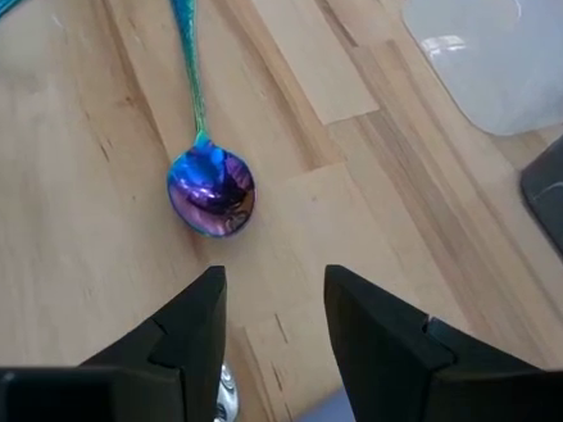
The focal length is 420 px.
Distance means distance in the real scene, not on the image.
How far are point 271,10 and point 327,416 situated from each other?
0.811ft

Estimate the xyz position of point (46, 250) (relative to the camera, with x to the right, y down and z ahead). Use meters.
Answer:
(-0.110, 0.019, 0.186)

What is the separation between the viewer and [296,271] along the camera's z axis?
209mm

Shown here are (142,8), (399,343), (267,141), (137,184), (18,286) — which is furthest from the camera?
(142,8)

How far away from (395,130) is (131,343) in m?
0.23

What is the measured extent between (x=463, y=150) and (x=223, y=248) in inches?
6.36

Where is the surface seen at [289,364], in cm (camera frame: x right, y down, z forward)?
(0.3, 6.9, 18.9)

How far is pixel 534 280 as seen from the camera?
237 mm

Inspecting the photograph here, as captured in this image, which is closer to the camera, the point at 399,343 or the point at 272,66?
the point at 399,343

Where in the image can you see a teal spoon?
(207,187)

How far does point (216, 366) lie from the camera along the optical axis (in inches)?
3.34

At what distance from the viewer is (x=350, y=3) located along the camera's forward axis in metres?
0.30

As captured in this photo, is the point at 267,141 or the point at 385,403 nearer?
the point at 385,403

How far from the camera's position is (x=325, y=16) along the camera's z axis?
291mm

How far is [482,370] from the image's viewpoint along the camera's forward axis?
0.06 m

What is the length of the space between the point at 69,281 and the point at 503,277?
0.22 metres

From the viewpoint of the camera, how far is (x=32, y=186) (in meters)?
0.20

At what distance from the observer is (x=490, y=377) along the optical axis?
52mm
